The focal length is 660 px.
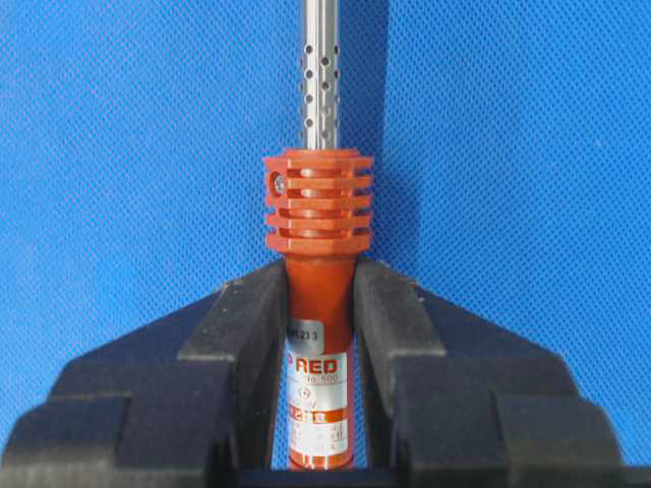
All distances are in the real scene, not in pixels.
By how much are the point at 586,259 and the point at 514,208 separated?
0.067 feet

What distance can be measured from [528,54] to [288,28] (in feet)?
0.176

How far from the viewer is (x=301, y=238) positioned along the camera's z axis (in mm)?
144

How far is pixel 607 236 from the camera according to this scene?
0.496 ft

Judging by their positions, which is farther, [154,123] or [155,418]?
[154,123]

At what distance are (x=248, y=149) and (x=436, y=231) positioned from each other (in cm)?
4.7

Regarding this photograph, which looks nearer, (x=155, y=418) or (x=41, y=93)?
(x=155, y=418)

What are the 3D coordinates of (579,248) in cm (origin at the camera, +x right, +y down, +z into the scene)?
(5.9, -0.1, 15.2)

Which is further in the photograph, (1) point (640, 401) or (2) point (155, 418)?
(1) point (640, 401)

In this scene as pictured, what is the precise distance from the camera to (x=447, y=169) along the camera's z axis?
151mm

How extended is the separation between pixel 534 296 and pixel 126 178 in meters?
0.098

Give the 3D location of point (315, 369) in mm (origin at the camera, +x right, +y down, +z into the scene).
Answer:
(-1, 27, 152)

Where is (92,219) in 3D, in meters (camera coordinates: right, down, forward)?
(-0.053, -0.008, 0.154)

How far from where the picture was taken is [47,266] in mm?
156

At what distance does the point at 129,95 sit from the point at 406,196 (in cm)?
6.7

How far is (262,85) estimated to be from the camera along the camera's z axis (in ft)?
0.486

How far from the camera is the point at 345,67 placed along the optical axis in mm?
148

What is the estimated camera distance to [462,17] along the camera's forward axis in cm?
14.6

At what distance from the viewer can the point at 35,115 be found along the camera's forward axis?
15.1 centimetres

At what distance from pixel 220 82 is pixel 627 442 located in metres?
0.128

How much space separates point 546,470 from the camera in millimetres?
67
